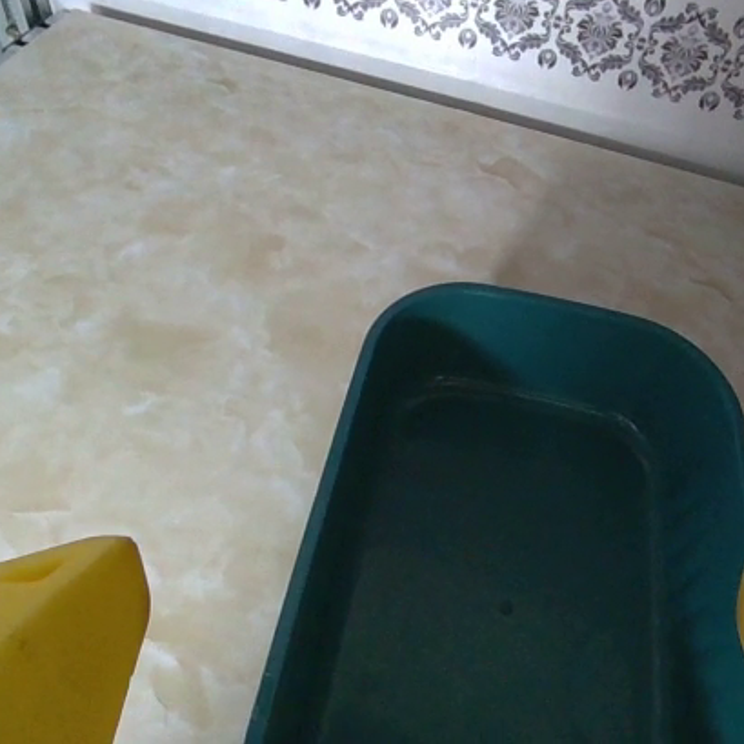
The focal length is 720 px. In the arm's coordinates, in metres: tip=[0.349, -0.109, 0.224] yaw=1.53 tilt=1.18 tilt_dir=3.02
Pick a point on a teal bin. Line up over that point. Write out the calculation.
Teal bin: pixel (541, 321)
Going straight down, the gripper lands: below the image
Offset right in the image ~ 0.073 m
Offset up in the image ~ 0.183 m
Image right, in the arm's axes = (cos(yaw), sin(yaw)) = (cos(1.53), sin(1.53)) = (0.041, 0.999)
Image up, in the arm's axes = (-sin(yaw), cos(yaw)) = (-0.999, 0.041)
Move = offset right * image right + offset up * image up = 0.073 * (0.041, 0.999) + 0.183 * (-0.999, 0.041) = (-0.180, 0.080) m
Goal = tip + move = (0.349, -0.109) + (-0.180, 0.080) = (0.169, -0.029) m
Length of the move = sqrt((-0.180)**2 + 0.080**2) = 0.197 m
Lined up to begin with (within 0.02 m)? 0.197 >= 0.02, so no
